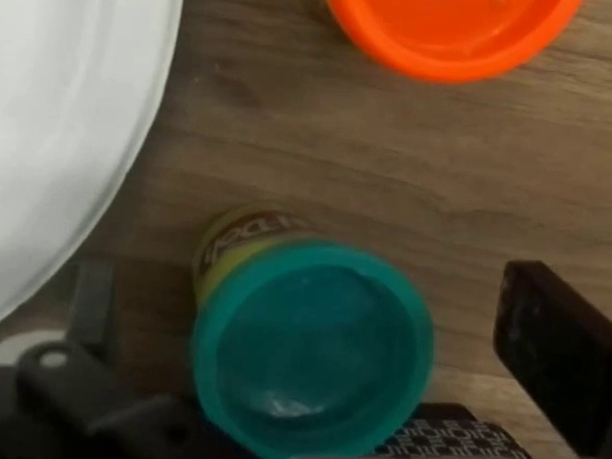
1. The point at column 296, row 141 or the point at column 37, row 178, farther from camera?
The point at column 296, row 141, I'd say.
2. I want to know how far the teal-lidded tub seen at column 311, row 349 is from the camera. Measure in centimeters.
The teal-lidded tub seen at column 311, row 349 sits about 16.5cm away.
3. Does the gap between the lens and the point at column 450, row 6 exceed 40cm? Return a boolean.
False
4. Range to the point at column 162, row 228? Measure in centimeters.
That's 20.2cm.
5. Determine the additional camera distance of the point at column 586, row 181 over the point at column 238, row 417. Measure in centimeters.
Approximately 6.4cm.
6. Estimate depth: the point at column 54, row 273. Measure in centimeters.
17.9cm, roughly.
7. How far does the point at column 162, row 228 sit from the teal-lidded tub seen at column 311, row 349? Measure in centimeters.
Estimated: 5.9cm.
8. Based on this photo, what's the distance between the point at column 37, row 178 and the point at column 296, row 141? Measure in centimeters.
I'd say 6.8cm.
